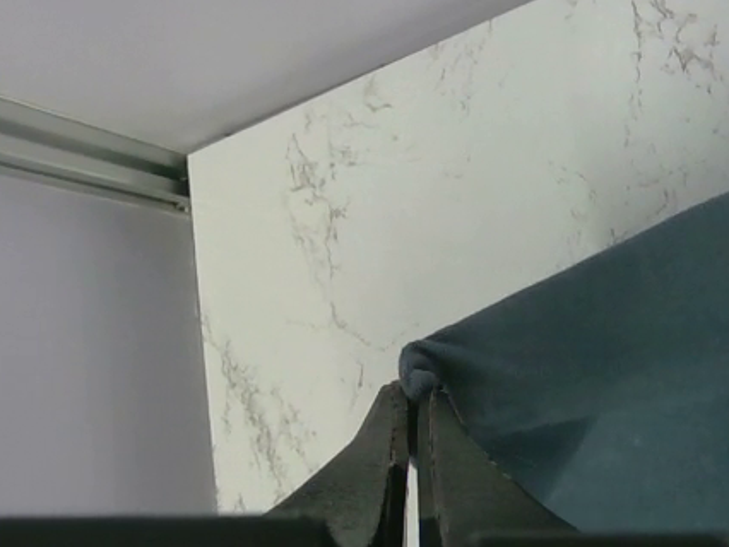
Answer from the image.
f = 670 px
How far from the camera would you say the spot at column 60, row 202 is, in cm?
40 centimetres
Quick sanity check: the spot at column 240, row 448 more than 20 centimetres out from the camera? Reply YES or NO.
YES
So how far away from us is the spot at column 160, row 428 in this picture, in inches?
16 inches
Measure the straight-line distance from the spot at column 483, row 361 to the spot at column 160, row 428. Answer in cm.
30 centimetres
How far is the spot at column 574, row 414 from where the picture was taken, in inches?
8 inches
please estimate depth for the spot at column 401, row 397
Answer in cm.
13 centimetres
